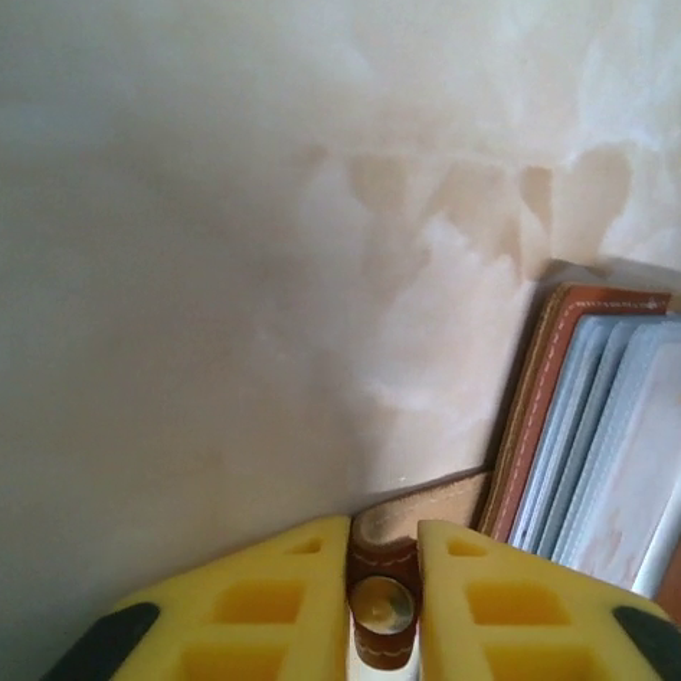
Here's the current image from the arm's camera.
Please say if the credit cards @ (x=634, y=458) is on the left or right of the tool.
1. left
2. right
2.
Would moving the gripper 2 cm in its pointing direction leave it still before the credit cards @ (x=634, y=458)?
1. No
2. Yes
2.
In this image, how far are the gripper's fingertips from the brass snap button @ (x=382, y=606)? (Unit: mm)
14 mm
